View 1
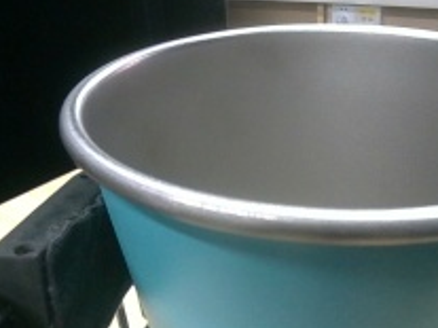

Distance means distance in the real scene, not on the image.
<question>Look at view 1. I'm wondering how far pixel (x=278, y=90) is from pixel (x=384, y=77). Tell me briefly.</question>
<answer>~1.2 inches</answer>
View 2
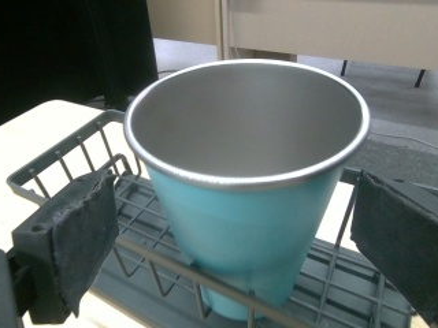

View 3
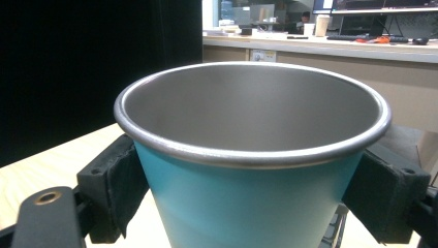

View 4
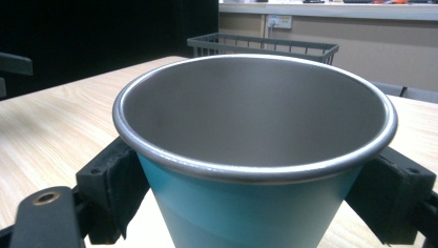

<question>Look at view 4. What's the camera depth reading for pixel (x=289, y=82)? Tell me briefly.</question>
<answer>4.5 inches, roughly.</answer>
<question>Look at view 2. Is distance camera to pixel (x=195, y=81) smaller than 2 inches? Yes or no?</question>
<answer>No</answer>
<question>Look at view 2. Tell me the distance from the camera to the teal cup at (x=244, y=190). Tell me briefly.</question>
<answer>3.0 inches or so.</answer>
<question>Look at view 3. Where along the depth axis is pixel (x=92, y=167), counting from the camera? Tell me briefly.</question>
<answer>2.7 inches.</answer>
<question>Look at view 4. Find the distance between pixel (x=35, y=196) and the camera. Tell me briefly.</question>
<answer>2.4 inches or so.</answer>
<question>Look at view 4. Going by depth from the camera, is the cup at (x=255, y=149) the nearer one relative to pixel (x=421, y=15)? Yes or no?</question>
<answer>Yes</answer>
